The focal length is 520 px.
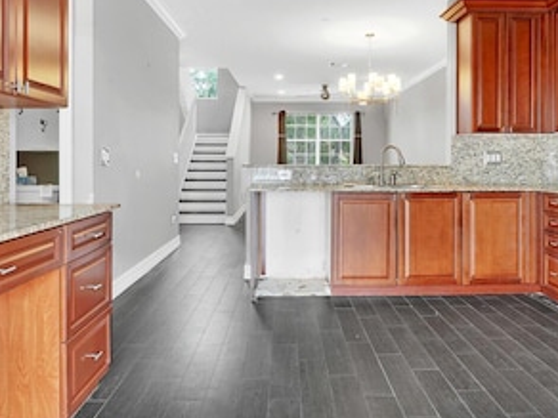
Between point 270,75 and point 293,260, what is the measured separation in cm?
622

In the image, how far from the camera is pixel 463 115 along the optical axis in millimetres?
4731

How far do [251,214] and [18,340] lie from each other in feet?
7.92

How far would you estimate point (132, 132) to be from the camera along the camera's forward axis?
4763mm

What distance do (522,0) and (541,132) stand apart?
1209 mm

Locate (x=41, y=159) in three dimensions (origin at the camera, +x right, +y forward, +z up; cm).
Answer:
(-295, 655, 66)

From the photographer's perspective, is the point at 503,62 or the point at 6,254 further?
the point at 503,62

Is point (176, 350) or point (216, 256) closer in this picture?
point (176, 350)

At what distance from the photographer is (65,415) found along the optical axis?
2234 mm

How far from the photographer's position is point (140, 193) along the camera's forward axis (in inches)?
197

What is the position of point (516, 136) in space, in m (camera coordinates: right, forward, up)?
(2.25, 4.72, 0.70)

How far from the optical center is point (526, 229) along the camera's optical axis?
423 centimetres

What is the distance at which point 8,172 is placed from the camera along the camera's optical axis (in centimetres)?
274

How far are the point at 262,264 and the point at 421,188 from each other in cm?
156

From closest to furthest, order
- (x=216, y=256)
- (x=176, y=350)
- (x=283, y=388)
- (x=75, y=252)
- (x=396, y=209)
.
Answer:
(x=75, y=252) < (x=283, y=388) < (x=176, y=350) < (x=396, y=209) < (x=216, y=256)

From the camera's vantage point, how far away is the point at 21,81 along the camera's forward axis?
7.31 feet

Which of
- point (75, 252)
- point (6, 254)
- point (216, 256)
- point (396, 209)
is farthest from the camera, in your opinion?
point (216, 256)

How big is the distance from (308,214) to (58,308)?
282cm

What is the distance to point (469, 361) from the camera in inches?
117

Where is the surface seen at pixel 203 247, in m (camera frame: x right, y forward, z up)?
(-0.92, 6.55, -0.44)

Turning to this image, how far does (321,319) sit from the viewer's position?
3742 mm

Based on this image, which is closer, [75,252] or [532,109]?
[75,252]

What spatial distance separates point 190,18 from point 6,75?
417cm
